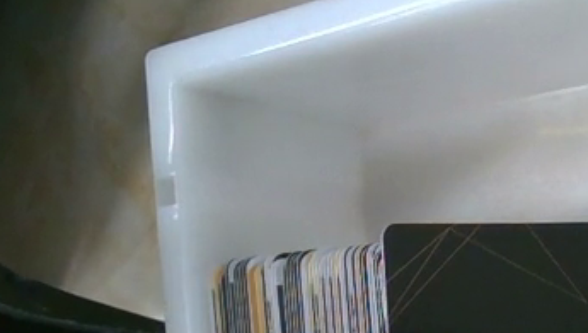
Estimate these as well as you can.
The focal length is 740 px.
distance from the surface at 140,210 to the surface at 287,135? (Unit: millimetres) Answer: That's roughly 119 mm.
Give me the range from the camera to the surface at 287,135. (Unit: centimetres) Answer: I'd say 21 cm.
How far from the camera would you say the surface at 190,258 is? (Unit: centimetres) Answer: The camera is 18 cm from the surface at 190,258.
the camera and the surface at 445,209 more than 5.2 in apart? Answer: yes
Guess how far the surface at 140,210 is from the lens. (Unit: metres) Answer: About 0.31 m from the camera.
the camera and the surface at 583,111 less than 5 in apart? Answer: no
